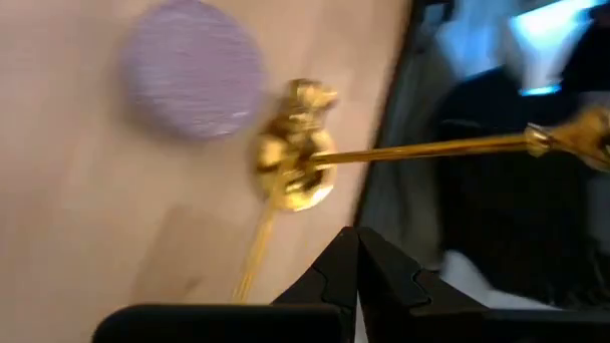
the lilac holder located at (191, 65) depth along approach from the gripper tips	5.9 centimetres
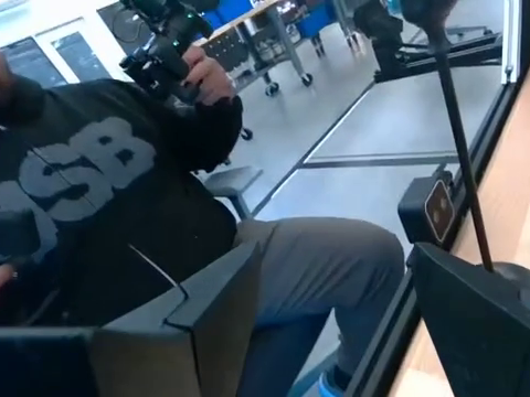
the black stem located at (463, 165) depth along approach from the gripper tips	9.4 centimetres
